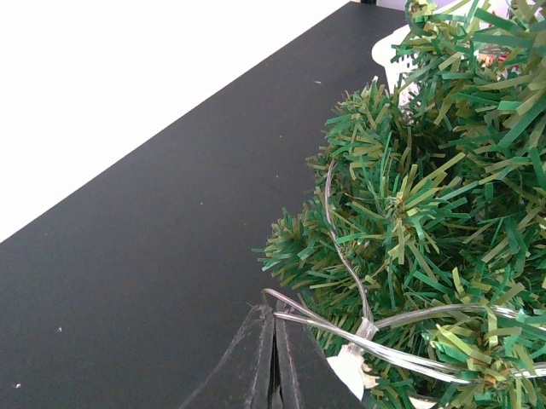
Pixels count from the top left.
Measured from the camera, the spot at pixel column 334, row 187 is 15 centimetres away.
The spot at pixel column 78, row 285 has a depth from the camera of 39 centimetres.
The distance from the camera to the spot at pixel column 483, row 72 comes out to 9 centimetres.
From the viewpoint of this photo, the spot at pixel column 155, row 57 is 49 centimetres away.
In this image, the depth of the spot at pixel column 235, row 284 is roughly 37 centimetres.
